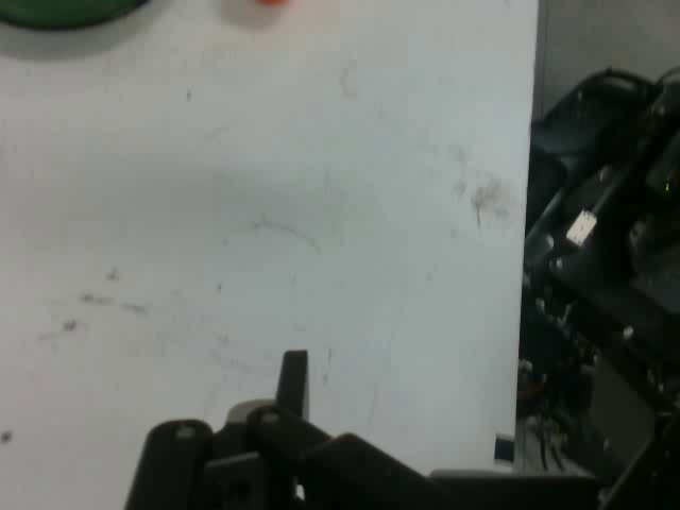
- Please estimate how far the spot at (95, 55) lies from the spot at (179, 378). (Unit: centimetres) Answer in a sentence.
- The Euclidean distance from the spot at (95, 55) to the spot at (179, 378) measures 26 centimetres.
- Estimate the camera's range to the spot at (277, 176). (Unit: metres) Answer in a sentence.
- The spot at (277, 176) appears at a camera distance of 0.50 metres.
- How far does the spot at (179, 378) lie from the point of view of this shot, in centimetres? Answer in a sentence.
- The spot at (179, 378) appears at a camera distance of 45 centimetres.
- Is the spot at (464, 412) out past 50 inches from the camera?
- No.
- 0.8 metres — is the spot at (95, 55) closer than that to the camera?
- Yes.
